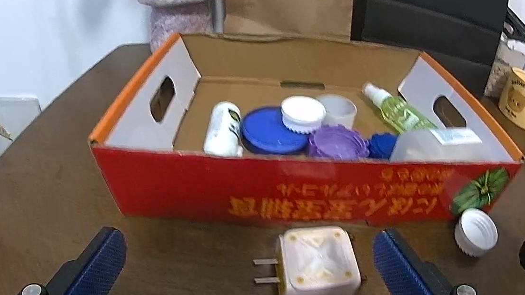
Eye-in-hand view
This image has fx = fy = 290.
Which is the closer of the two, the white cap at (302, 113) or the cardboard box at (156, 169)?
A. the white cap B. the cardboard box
B. the cardboard box
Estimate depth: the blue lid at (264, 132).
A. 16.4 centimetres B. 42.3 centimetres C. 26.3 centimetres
C. 26.3 centimetres
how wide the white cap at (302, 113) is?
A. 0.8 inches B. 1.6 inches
B. 1.6 inches
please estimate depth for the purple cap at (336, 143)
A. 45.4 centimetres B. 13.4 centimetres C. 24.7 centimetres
C. 24.7 centimetres
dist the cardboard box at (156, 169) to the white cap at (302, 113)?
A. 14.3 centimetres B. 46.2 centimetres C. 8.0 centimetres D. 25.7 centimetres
A. 14.3 centimetres
